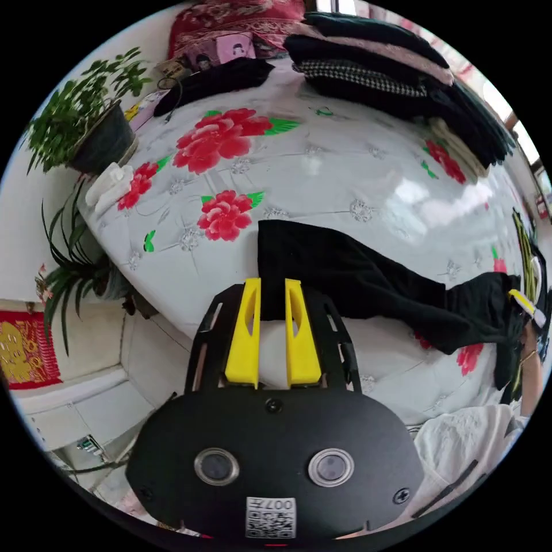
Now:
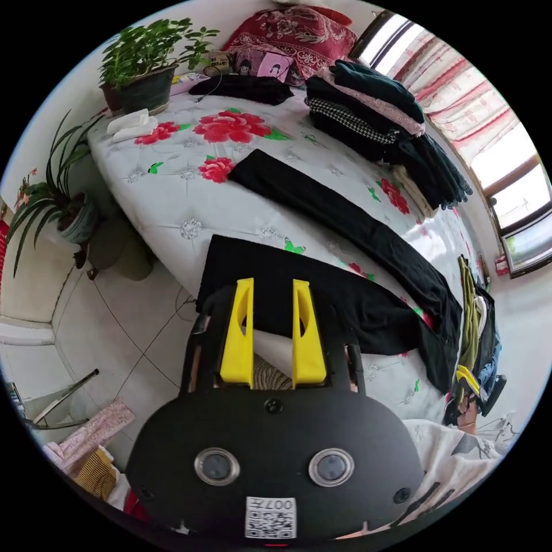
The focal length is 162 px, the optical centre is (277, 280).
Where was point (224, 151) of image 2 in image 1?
[221, 180]
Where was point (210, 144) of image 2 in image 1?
[200, 175]
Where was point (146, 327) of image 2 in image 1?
hidden
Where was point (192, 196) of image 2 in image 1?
[207, 275]
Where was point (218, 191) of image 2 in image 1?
[237, 256]
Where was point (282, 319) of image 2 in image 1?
hidden
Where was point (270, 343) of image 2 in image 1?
hidden
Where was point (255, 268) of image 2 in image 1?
hidden
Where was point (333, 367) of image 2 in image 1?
on the gripper
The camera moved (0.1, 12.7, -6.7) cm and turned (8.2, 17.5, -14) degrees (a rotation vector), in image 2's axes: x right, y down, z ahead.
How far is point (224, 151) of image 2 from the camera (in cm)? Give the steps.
In image 1: (221, 180)
Lens distortion: too large to triangulate
Depth by eye ≈ 26.6 cm
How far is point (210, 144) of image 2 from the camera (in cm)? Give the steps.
In image 1: (200, 175)
Lens distortion: too large to triangulate
Depth by eye ≈ 26.3 cm
